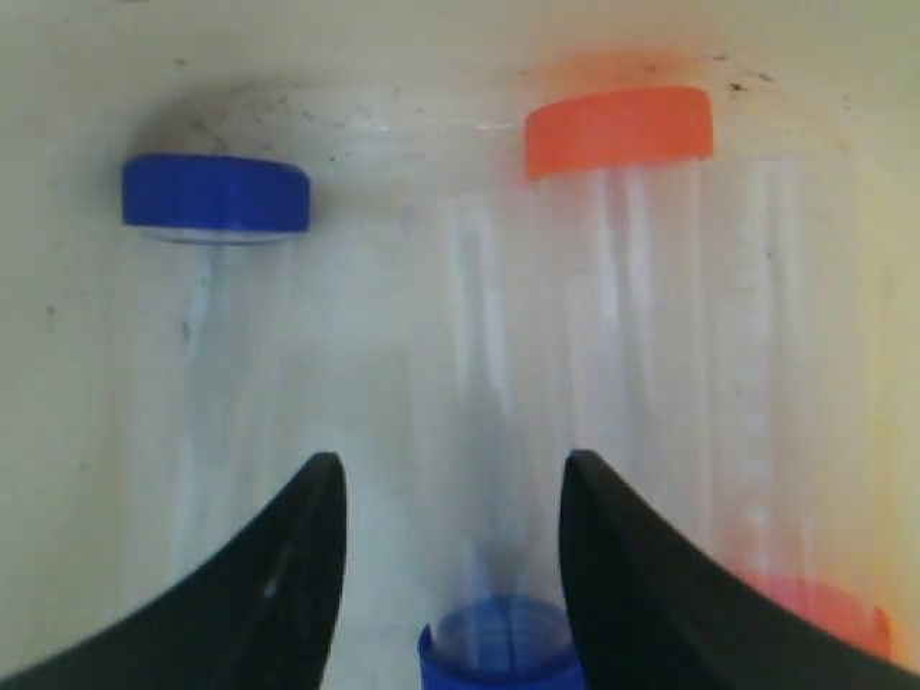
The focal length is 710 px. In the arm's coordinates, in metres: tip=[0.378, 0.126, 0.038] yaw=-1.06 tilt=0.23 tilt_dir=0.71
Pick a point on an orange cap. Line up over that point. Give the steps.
Orange cap: pixel (653, 125)
Going straight down, the gripper lands at: (459, 448)
Gap right in the picture ≈ 0.034 m
Gap up in the picture ≈ 0.066 m
Picture right, in the arm's axes = (cos(yaw), sin(yaw)) = (cos(-1.06), sin(-1.06)) = (0.489, -0.872)
Picture up, in the arm's axes = (-sin(yaw), cos(yaw)) = (0.872, 0.489)
Move = gap right × picture right + gap up × picture up = 0.034 × (0.489, -0.872) + 0.066 × (0.872, 0.489) = (0.074, 0.003) m
New position = tip + move = (0.378, 0.126) + (0.074, 0.003) = (0.452, 0.129) m
Distance to move = √(0.074² + 0.003²) = 0.074 m
Lined up before moving (within 0.02 m)? 0.074 ≥ 0.02, so no
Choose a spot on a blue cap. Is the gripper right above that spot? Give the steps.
Blue cap: pixel (170, 190)
Going straight down, the gripper lands at: (459, 448)
Gap right in the picture ≈ -0.050 m
Gap up in the picture ≈ 0.051 m
Picture right, in the arm's axes = (cos(yaw), sin(yaw)) = (cos(-1.06), sin(-1.06)) = (0.489, -0.872)
Picture up, in the arm's axes = (-sin(yaw), cos(yaw)) = (0.872, 0.489)
Move = gap right × picture right + gap up × picture up = -0.050 × (0.489, -0.872) + 0.051 × (0.872, 0.489) = (0.020, 0.069) m
New position = tip + move = (0.378, 0.126) + (0.020, 0.069) = (0.398, 0.195) m
Distance to move = √(0.020² + 0.069²) = 0.072 m
Lined up (within 0.02 m)? 0.072 ≥ 0.02, so no
